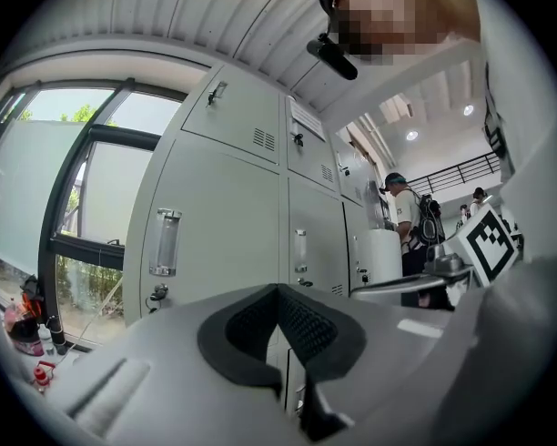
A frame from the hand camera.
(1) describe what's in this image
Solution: A fisheye view past dark gripper fingers shows tall grey metal lockers, windows on the left, and people on the right, one in a dark cap with gear on their back.
(2) The point at <279, 276> closer than 50 cm to the lens? Yes or no?
Solution: yes
(3) What's the camera depth reading for the locker doors at <227, 215>? Answer in centimeters.
Solution: 25.7
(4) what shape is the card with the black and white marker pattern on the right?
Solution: It's square, tilted so it looks like a diamond.
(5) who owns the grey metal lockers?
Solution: Can't tell from the photo.
